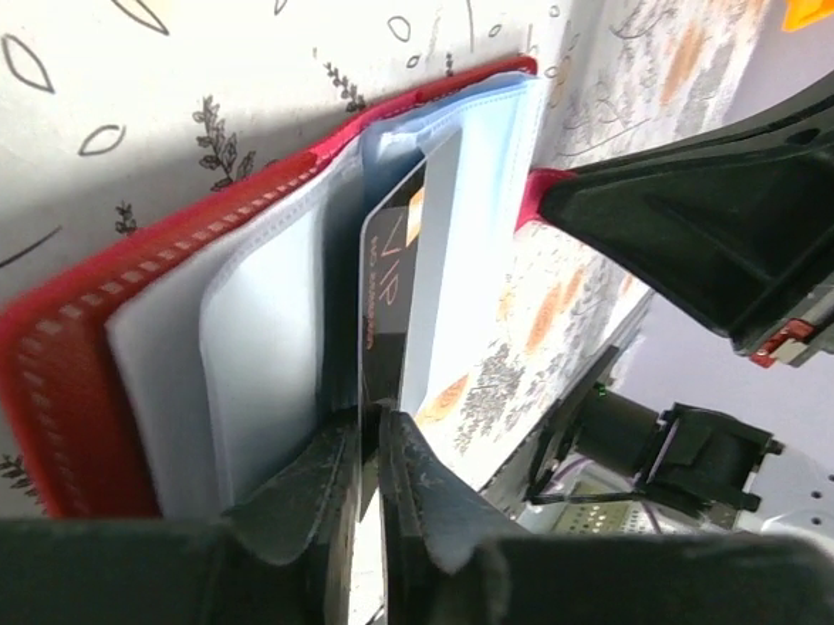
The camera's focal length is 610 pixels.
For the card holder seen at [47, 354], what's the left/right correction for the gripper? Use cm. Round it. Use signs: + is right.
-4
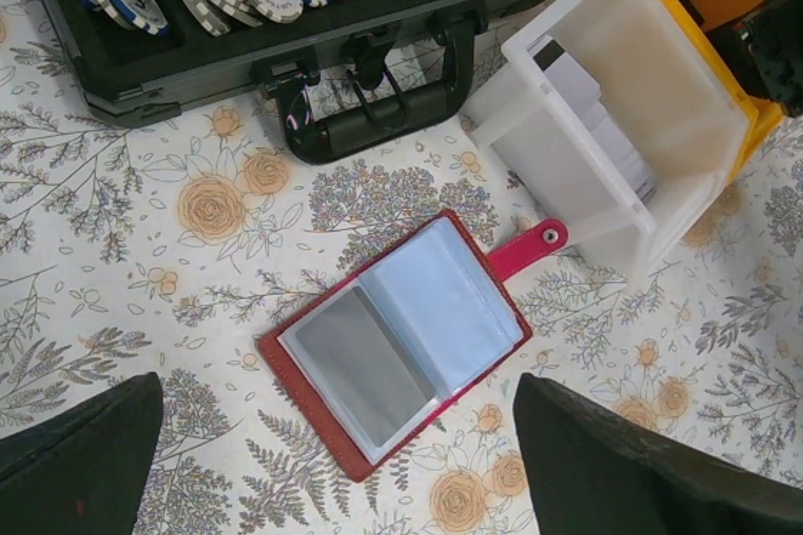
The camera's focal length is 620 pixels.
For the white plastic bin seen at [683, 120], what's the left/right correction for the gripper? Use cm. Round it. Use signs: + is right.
+23
